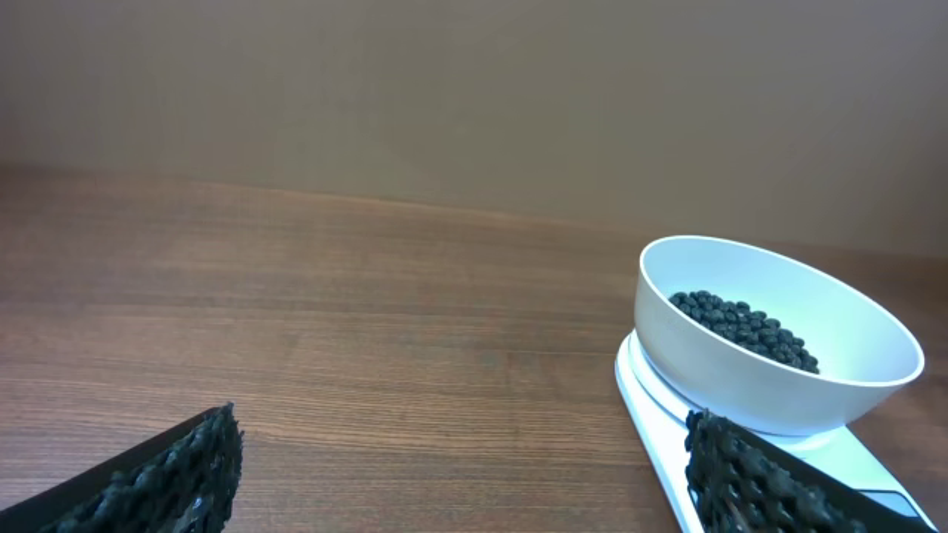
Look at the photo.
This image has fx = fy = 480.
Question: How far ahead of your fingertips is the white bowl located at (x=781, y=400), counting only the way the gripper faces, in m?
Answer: 0.129

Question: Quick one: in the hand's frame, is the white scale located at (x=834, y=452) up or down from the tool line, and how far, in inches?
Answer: down by 6.8

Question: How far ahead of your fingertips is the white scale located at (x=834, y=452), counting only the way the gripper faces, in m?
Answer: 0.156

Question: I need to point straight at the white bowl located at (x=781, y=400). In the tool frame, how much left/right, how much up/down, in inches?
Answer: right by 6.5, then down by 4.1

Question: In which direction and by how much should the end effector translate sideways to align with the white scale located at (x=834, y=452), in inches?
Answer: right by 9.3

